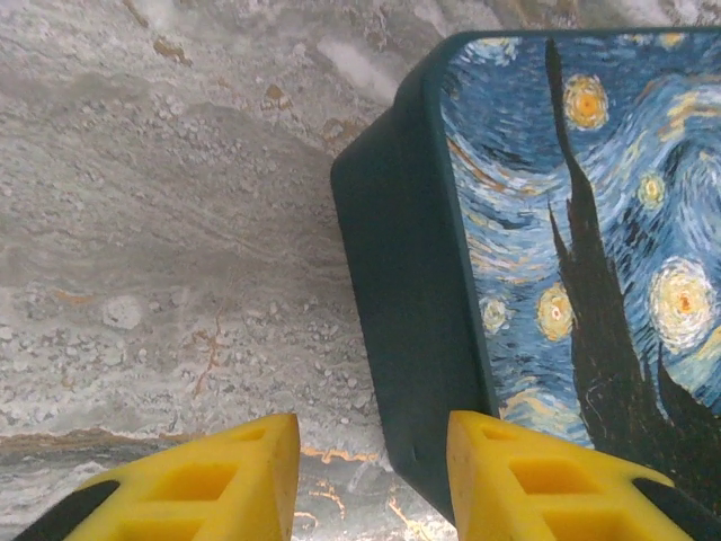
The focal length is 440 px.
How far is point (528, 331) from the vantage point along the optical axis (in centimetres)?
9.2

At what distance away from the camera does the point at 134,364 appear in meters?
0.132

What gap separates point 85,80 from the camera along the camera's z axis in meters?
0.128

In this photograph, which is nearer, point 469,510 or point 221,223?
point 469,510

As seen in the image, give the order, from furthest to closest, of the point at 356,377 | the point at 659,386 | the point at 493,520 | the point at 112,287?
1. the point at 356,377
2. the point at 112,287
3. the point at 659,386
4. the point at 493,520

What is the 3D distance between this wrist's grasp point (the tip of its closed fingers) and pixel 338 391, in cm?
6.2

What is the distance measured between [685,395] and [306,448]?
113mm

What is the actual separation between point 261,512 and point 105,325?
89 mm

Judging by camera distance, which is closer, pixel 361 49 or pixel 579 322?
pixel 579 322

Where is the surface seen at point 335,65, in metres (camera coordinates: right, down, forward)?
(-0.008, -0.072, 0.155)

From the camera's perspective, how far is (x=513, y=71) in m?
0.088

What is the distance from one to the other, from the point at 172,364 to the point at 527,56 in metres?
0.125

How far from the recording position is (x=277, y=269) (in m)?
0.147

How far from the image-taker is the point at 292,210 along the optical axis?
14.9 cm

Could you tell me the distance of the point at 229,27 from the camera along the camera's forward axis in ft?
0.466

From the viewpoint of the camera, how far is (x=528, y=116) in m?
0.090

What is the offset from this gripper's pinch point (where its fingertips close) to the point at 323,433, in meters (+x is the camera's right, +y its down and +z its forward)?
(-0.014, 0.021, 0.059)

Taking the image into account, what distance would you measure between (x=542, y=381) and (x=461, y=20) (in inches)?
5.79

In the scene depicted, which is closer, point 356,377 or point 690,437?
point 690,437

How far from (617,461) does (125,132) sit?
0.145 meters

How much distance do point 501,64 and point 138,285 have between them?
0.114 metres

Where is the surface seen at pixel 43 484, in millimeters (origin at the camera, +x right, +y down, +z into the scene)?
(-89, 60, 123)

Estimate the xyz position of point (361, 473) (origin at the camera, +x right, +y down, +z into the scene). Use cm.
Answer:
(0.1, 7.2, 15.6)

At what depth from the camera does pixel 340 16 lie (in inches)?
6.13

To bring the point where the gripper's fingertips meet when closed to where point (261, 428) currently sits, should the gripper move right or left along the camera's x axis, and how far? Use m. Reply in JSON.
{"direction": "left", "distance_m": 0.020}

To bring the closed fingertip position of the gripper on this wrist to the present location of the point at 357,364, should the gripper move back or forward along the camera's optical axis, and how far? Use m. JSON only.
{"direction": "forward", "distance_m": 0.064}

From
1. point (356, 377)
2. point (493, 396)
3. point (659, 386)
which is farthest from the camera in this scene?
point (356, 377)
